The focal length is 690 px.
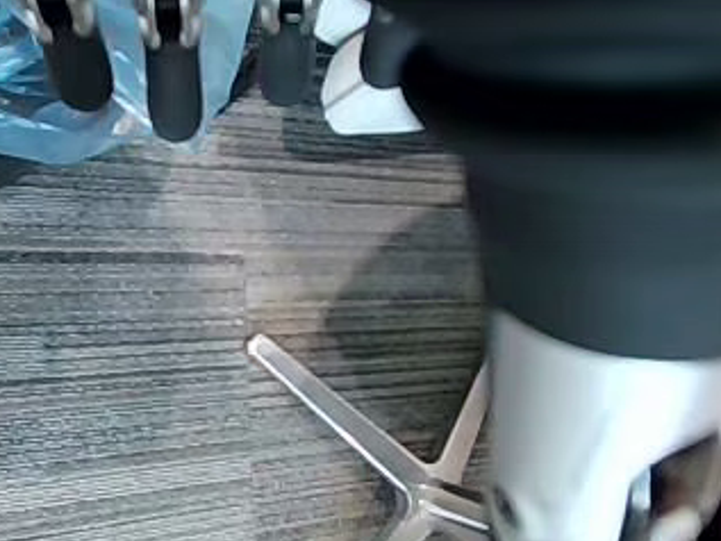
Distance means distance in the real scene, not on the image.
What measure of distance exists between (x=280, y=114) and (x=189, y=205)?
139 millimetres

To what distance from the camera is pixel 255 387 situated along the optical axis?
65.1 centimetres

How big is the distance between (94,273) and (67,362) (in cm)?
7.9

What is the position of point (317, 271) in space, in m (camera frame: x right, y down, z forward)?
(-0.044, 0.000, 0.696)

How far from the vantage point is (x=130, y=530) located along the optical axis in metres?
0.577

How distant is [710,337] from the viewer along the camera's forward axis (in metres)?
0.058

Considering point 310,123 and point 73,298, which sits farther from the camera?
point 310,123

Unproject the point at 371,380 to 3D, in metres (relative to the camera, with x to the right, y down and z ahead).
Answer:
(0.010, 0.113, 0.725)

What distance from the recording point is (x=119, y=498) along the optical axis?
1.877ft

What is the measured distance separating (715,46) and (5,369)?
575mm

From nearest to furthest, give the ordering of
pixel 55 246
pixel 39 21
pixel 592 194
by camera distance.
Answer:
pixel 592 194, pixel 39 21, pixel 55 246

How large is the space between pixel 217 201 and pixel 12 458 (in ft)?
0.942

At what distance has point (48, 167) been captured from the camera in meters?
0.551

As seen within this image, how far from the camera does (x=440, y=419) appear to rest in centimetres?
76.9

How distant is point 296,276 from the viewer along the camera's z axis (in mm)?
683

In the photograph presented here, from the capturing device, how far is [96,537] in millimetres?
560

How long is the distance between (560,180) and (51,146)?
12.47 inches

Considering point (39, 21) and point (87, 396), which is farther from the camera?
point (87, 396)

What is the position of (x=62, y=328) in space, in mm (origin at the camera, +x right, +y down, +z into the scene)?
(-251, 49, 551)

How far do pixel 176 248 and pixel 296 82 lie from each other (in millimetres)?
454

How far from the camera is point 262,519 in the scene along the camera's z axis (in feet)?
2.125

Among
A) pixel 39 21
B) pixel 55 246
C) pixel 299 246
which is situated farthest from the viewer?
pixel 299 246

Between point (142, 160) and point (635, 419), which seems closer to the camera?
point (635, 419)
